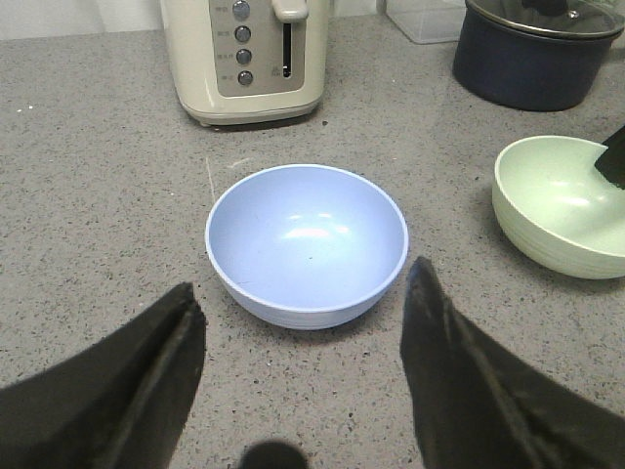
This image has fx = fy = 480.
How far into the scene is the spot at pixel x=173, y=343, counting from the camera?
The depth is 3.7in.

How far into the scene is the spot at pixel x=511, y=108, counting from the camera?
The depth is 21.3in.

How far into the scene is the spot at pixel x=399, y=217, counting from the camera?
The depth is 12.8in.

How far into the scene is the spot at pixel x=417, y=216, counting from the camera?
The depth is 16.1in.

